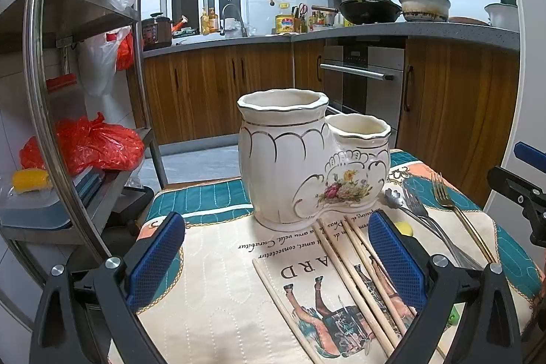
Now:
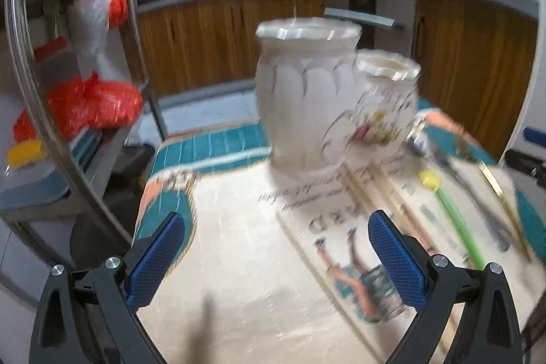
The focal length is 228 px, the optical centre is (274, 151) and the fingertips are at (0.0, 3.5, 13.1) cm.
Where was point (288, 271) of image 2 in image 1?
[258, 310]
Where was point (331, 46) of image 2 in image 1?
[301, 115]
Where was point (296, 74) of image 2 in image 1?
[269, 140]
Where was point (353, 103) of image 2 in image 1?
[321, 166]
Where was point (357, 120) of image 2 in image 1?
[326, 179]
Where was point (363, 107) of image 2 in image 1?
[333, 168]
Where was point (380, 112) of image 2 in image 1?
[350, 171]
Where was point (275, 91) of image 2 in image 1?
[252, 154]
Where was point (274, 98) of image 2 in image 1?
[250, 161]
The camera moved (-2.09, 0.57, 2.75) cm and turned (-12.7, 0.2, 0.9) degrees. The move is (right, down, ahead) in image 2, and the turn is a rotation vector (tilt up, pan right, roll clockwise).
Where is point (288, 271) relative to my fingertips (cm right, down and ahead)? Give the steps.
Match in image 1: (258, 310)
Lens distortion: too large to triangulate
Depth by eye ≈ 14.1 cm
Right of the camera ≈ 1.0 cm
Down from the camera ≈ 8.3 cm
Offset = (right, down, depth) - fingertips = (1.0, 8.3, 14.1) - (0.0, 3.5, 13.1) = (1.0, 4.8, 1.0) cm
Between the fingers? no
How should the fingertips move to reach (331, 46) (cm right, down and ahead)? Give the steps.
Match in image 1: (301, 115)
Lens distortion: too large to triangulate
Depth by eye ≈ 14.0 cm
Right of the camera ≈ 3.9 cm
Down from the camera ≈ -7.1 cm
Offset = (right, down, depth) - fingertips = (3.9, -7.1, 14.0) - (0.0, 3.5, 13.1) = (3.9, -10.6, 0.9) cm
Between the fingers? no
